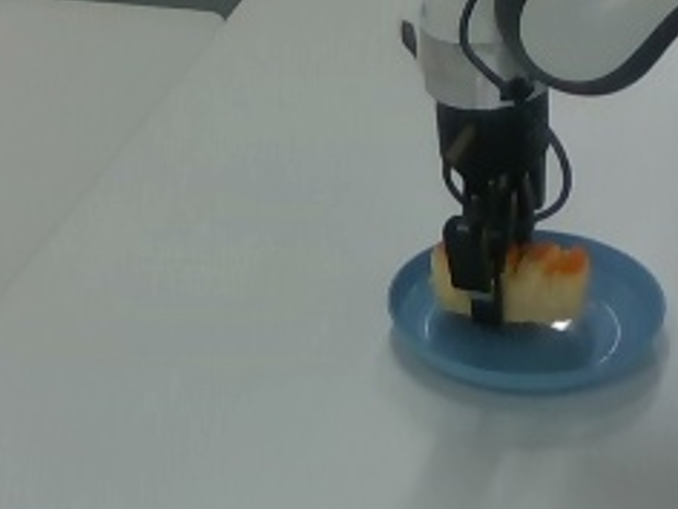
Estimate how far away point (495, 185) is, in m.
1.182
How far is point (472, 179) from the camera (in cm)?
117.7
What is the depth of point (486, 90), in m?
1.125
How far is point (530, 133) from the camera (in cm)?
115.7
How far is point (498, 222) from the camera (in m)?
1.203
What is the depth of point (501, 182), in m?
1.191
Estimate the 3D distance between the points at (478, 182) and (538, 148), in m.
0.045
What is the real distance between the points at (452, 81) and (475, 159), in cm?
6.0
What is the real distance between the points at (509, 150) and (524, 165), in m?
0.017
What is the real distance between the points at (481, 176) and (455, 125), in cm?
4.0
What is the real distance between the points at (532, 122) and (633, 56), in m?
0.171
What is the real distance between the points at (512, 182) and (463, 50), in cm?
13.3
